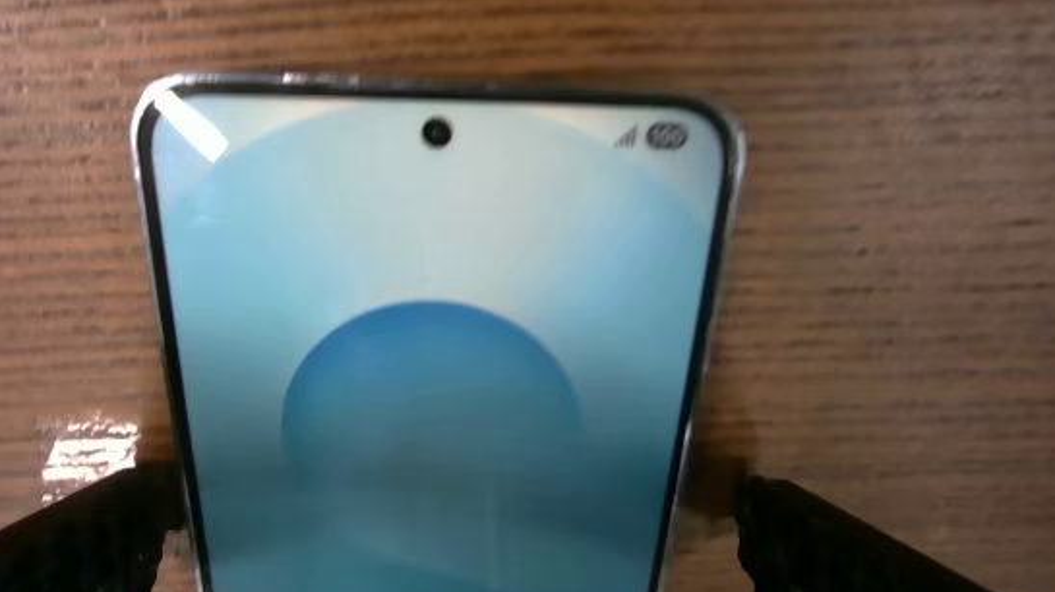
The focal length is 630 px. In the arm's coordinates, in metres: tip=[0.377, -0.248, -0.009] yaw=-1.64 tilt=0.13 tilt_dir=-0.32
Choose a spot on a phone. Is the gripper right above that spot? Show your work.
Phone: pixel (434, 244)
Spot straight below the gripper: (457, 506)
Offset right in the image ~ -0.003 m
Offset up in the image ~ 0.042 m
Image right, in the arm's axes = (cos(yaw), sin(yaw)) = (cos(-1.64), sin(-1.64)) = (-0.069, -0.998)
Image up, in the arm's axes = (-sin(yaw), cos(yaw)) = (0.998, -0.069)
Move = offset right * image right + offset up * image up = -0.003 * (-0.069, -0.998) + 0.042 * (0.998, -0.069) = (0.042, 0.000) m
New position = tip + move = (0.377, -0.248) + (0.042, 0.000) = (0.419, -0.248) m
Length of the move = sqrt(0.042**2 + 0.000**2) = 0.042 m
Lined up (within 0.02 m)? 0.042 >= 0.02, so no
